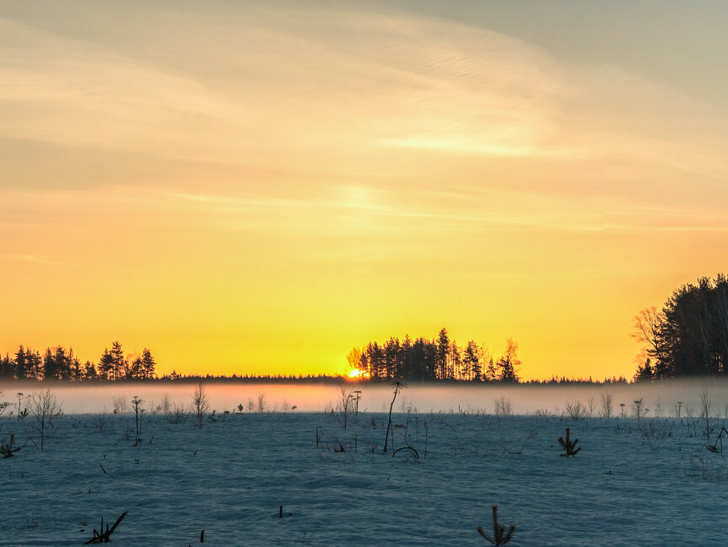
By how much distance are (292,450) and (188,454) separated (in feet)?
8.98

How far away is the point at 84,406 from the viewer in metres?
39.9

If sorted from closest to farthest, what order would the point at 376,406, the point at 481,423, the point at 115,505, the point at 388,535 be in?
1. the point at 388,535
2. the point at 115,505
3. the point at 481,423
4. the point at 376,406

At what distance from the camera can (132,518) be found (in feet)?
36.6

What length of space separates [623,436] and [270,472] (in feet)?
40.8

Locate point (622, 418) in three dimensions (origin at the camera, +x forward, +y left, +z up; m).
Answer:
(27.83, -10.60, -5.94)

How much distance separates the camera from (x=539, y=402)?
55.8 m

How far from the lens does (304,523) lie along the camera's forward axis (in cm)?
1065

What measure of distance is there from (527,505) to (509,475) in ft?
10.8

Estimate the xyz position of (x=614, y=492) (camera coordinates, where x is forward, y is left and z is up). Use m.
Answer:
(13.26, -4.88, -4.27)

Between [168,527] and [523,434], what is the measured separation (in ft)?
47.6

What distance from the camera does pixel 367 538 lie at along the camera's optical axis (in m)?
9.70

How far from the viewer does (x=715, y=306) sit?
7072 cm

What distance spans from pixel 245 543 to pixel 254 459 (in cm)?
784

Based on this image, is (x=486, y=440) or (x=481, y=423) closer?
(x=486, y=440)

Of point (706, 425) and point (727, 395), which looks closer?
point (706, 425)

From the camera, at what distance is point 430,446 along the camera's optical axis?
19.7 meters

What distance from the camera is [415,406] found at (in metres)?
35.0

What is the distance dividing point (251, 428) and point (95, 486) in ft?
34.0

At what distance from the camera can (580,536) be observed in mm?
9869

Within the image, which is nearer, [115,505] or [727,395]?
[115,505]

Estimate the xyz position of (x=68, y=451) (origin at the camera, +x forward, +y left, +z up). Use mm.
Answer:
(18925, 8030, -4838)

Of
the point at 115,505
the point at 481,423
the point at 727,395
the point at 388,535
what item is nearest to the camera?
the point at 388,535
